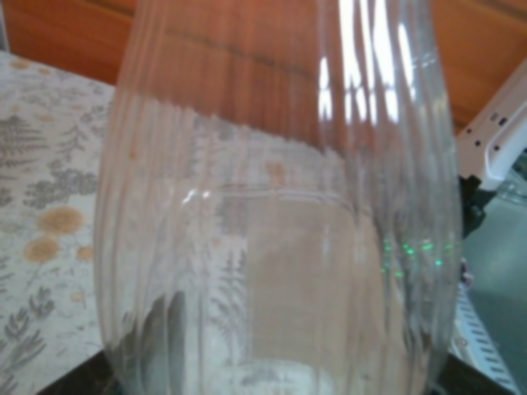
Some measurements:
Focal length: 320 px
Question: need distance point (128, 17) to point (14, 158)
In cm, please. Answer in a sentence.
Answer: The 3D distance between point (128, 17) and point (14, 158) comes to 34.8 cm.

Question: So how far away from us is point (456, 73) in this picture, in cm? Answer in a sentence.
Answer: The z-distance from the camera to point (456, 73) is 58.5 cm.

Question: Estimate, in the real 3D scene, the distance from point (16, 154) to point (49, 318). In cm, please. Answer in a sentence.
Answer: The 3D distance between point (16, 154) and point (49, 318) comes to 23.6 cm.

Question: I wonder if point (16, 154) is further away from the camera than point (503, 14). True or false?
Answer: False.

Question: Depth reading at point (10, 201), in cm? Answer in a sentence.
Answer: Looking through the camera, point (10, 201) is about 33.3 cm away.

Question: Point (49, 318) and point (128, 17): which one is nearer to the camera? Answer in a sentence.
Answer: Between point (49, 318) and point (128, 17), the lens is nearest to point (49, 318).

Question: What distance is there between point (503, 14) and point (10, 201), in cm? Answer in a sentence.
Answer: Point (10, 201) lies at a distance from point (503, 14) of about 73.3 cm.

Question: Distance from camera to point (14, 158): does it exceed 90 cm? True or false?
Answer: False.

